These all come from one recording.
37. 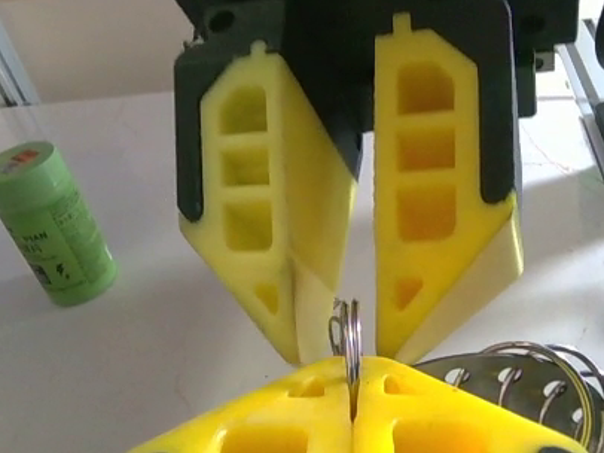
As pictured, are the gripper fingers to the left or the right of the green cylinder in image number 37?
Right.

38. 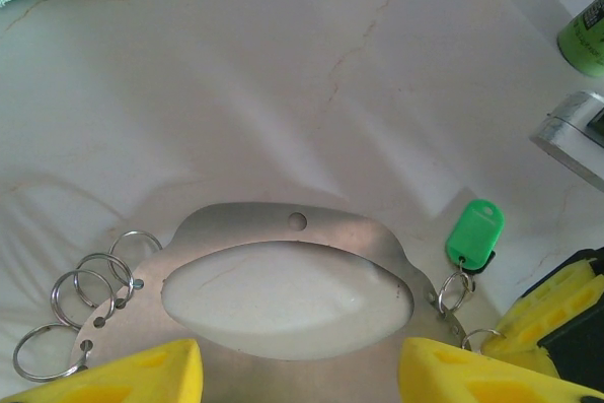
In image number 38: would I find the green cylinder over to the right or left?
Right.

